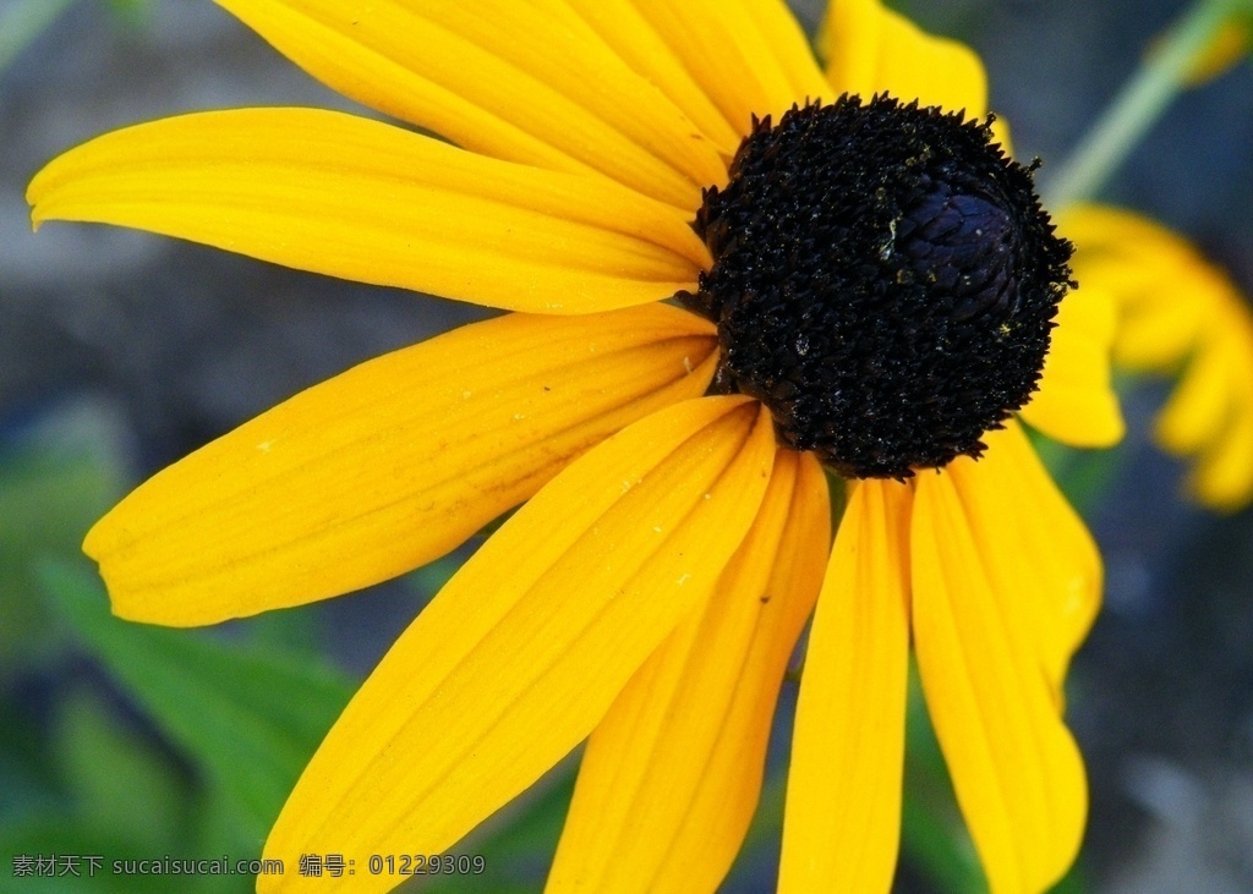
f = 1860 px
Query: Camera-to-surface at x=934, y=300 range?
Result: ~3.3 inches
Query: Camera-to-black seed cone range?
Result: ~3.3 inches
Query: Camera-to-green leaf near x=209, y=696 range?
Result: ~4.3 inches
